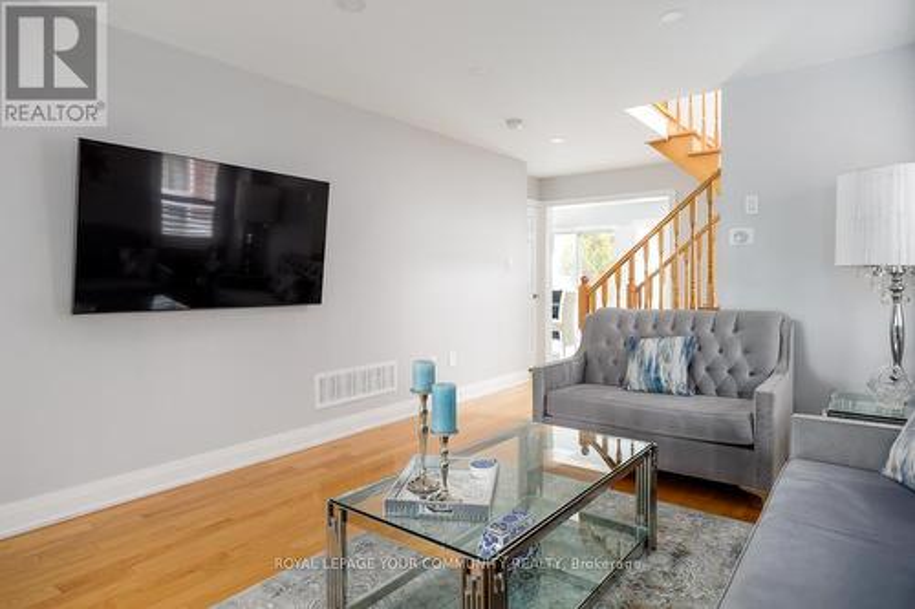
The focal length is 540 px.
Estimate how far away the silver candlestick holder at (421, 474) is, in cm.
184.0
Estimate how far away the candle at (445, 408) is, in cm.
165.4
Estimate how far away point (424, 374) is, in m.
1.907
